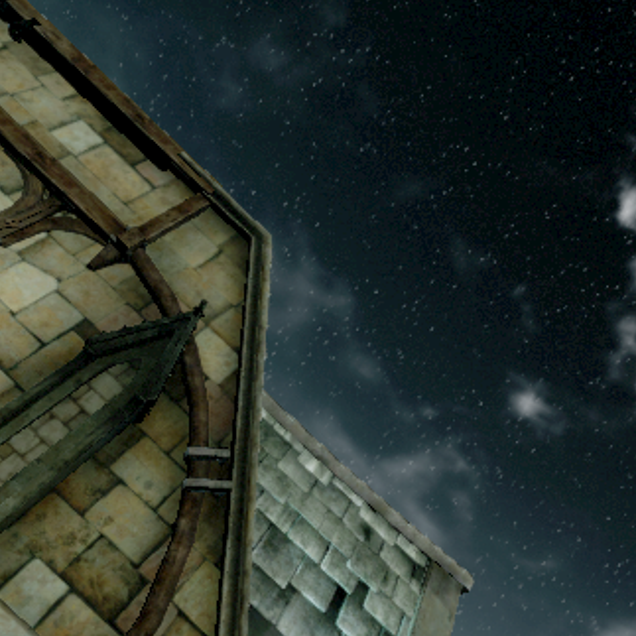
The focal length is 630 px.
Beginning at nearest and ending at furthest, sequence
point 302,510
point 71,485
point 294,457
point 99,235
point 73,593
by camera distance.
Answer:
point 73,593
point 71,485
point 99,235
point 302,510
point 294,457

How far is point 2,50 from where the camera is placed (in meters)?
10.2

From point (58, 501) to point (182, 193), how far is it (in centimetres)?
502

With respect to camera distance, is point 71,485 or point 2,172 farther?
point 2,172

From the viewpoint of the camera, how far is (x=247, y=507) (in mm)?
7770

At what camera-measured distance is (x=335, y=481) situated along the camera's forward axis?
10983 mm

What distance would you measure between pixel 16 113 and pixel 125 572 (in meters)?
6.65

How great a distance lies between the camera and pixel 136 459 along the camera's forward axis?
25.5 ft

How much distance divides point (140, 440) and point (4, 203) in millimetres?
3679

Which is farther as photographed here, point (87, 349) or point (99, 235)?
point (99, 235)

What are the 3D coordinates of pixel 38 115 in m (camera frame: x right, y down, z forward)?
(-4.06, -2.97, 9.83)

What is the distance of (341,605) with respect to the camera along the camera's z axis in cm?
913

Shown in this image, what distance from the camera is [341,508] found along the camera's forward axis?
34.7ft

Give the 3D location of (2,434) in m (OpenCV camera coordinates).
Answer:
(-3.21, 1.21, 6.89)

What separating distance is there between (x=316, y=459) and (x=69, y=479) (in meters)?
4.65

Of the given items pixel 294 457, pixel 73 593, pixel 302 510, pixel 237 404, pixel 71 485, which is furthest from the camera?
pixel 294 457

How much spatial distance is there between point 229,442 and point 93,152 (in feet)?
16.0

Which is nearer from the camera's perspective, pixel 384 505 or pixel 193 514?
pixel 193 514

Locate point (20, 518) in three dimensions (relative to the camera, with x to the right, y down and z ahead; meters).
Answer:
(-3.08, 2.11, 6.96)

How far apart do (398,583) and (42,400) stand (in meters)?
6.23

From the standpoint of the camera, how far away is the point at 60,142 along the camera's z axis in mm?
9732

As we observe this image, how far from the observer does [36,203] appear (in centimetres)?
896

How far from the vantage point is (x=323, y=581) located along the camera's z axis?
925cm
